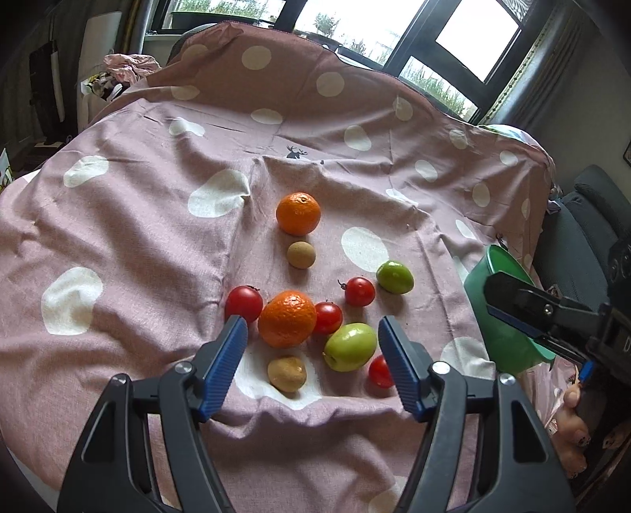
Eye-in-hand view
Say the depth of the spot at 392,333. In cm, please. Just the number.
9.7

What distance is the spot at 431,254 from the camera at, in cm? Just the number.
30.7

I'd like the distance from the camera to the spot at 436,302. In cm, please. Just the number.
26.4

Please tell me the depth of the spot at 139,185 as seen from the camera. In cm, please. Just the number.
20.8

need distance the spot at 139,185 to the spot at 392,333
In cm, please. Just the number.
28.0

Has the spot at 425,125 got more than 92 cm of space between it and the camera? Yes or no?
No

